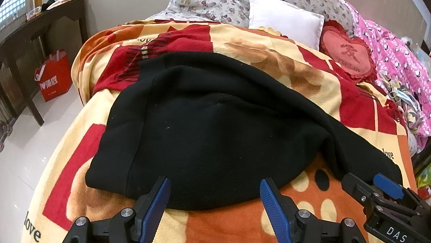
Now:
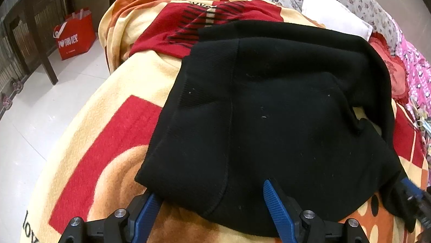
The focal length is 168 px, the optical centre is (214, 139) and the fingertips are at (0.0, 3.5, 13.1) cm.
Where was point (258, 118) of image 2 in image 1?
[163, 129]
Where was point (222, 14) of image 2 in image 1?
[153, 49]
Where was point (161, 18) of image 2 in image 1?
[112, 62]
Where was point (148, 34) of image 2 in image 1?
[104, 76]
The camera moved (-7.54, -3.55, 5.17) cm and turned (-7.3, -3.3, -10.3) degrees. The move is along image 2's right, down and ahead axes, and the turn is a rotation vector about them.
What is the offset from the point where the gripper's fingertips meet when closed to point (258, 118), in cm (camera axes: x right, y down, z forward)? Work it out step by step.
In image 1: (163, 129)
Lens distortion: small
Without the rotation = (163, 129) rotated by (7.3, 3.3, 10.3) degrees = (177, 99)
Shift in x = 177 − 258 = -81 px
Pixels from centre = 177 − 214 = -37 px
Depth = (focal length × move right − pixels from centre × move ahead) ÷ shift = (168 × (-7.54) − (-37) × 5.17) ÷ (-81) = (-1266.72 − (-191.29)) ÷ (-81) = -1075.43 ÷ (-81) = 13.3 cm
Right of the camera = (x − centre x) × depth ÷ focal length = (258 − 214) × 13.3 ÷ 168 = 3.5 cm
Down from the camera = (y − centre y) × depth ÷ focal length = (118 − 139) × 13.3 ÷ 168 = -1.7 cm
From the fingertips = (right, down, depth) − fingertips = (3.5, -1.7, 13.3) − (0.0, 3.5, 13.1) = (3.5, -5.2, 0.2) cm
If I closed now, would that point be between the fingertips? no
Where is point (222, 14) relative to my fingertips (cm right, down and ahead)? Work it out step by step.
In image 1: (153, 49)
Lens distortion: too large to triangulate
Depth by eye ≈ 18.9 cm
Right of the camera ≈ 1.1 cm
Down from the camera ≈ -17.8 cm
From the fingertips = (right, down, depth) − fingertips = (1.1, -17.8, 18.9) − (0.0, 3.5, 13.1) = (1.1, -21.3, 5.8) cm
If I closed now, would that point be between the fingertips? no
